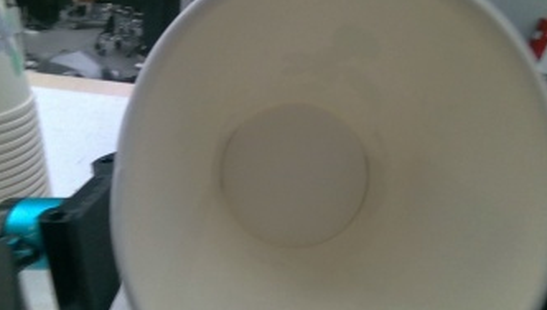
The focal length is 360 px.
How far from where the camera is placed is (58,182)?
0.979 feet

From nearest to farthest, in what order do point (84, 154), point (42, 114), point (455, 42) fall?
point (455, 42) → point (84, 154) → point (42, 114)

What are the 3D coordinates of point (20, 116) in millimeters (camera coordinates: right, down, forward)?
(-137, -21, 185)

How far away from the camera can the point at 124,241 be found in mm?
63

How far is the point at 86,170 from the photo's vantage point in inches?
12.56

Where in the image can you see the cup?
(297, 173)

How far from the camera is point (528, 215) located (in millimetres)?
71

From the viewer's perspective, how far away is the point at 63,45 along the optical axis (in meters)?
2.662

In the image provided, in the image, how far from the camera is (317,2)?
0.245ft

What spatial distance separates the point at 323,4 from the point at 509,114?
0.141 ft

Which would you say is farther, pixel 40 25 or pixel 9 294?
pixel 40 25

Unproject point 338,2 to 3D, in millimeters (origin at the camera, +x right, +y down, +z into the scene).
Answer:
(13, -31, 75)

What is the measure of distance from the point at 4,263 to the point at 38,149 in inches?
6.92

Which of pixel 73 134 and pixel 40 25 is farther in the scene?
pixel 40 25

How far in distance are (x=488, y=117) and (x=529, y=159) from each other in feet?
0.036

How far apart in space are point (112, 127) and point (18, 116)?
229mm

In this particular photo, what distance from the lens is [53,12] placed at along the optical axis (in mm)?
3078

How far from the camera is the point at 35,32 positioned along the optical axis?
2.858 meters
